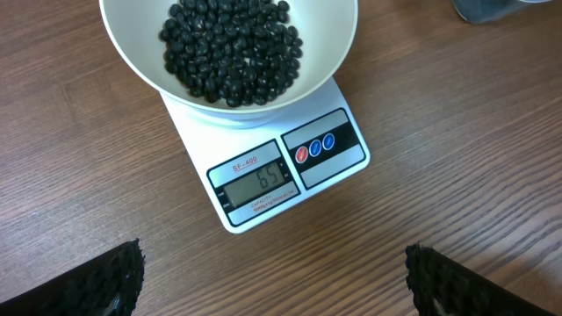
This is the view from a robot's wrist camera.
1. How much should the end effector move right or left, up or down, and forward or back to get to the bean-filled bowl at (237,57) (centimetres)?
left 3.7 centimetres, up 4.3 centimetres, forward 18.1 centimetres
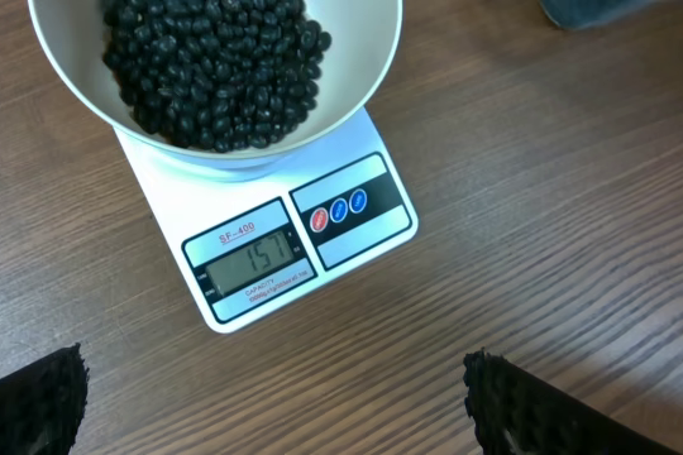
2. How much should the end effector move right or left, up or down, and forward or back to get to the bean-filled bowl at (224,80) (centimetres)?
left 3.5 centimetres, up 4.5 centimetres, forward 17.5 centimetres
